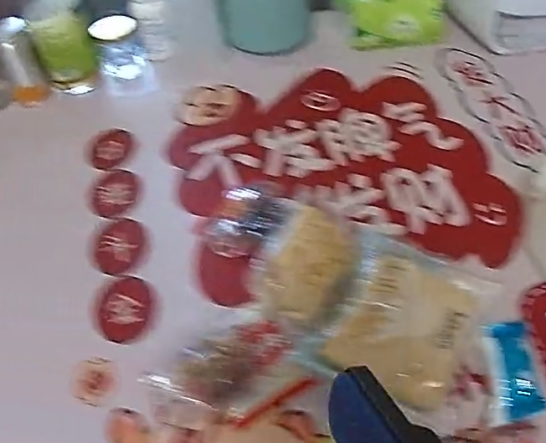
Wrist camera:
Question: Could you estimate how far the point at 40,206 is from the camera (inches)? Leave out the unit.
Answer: 18.6

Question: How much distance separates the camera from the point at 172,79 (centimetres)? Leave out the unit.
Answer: 58.8

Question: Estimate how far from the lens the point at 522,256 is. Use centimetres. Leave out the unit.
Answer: 41.5

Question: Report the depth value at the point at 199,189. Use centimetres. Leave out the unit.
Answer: 47.6

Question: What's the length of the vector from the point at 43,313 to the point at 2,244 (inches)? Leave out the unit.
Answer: 4.0

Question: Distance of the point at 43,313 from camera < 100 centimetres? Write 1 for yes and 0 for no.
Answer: 1

